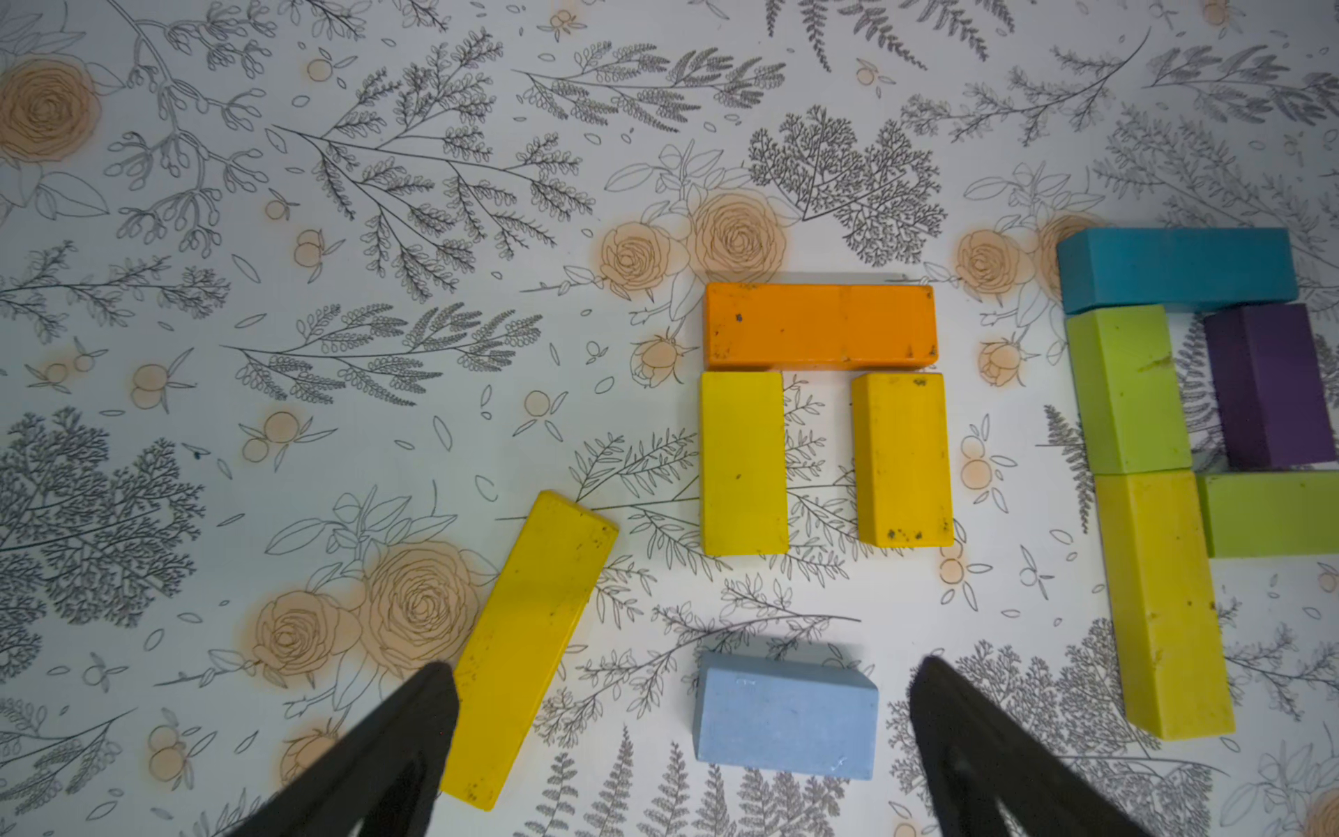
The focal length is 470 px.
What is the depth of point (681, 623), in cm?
17.3
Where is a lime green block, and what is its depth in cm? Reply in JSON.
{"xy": [1137, 437], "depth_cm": 17.8}
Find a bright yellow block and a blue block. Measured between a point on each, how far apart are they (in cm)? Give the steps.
Bright yellow block: at (560, 553), depth ≈ 15.8 cm
Blue block: at (783, 716), depth ≈ 15.9 cm
Offset in the image plane ≈ 9.1 cm
Depth offset = 15.9 − 15.8 = 0.1 cm
Total distance = √(offset in the image plane² + depth offset²) = √(9.1² + 0.1²) = 9.1 cm
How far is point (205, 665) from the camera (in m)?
0.158
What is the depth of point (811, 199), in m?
0.194
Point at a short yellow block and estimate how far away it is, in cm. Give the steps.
Location: (904, 486)
Edges: (855, 462), (948, 458)
Apparent size = √((948 − 855)² + (462 − 458)²) = 93 px
Physical size ≈ 3.2 cm
Distance from the camera = focal length × physical size / apparent size = 470 × 3.2 / 93 = 16.2 cm
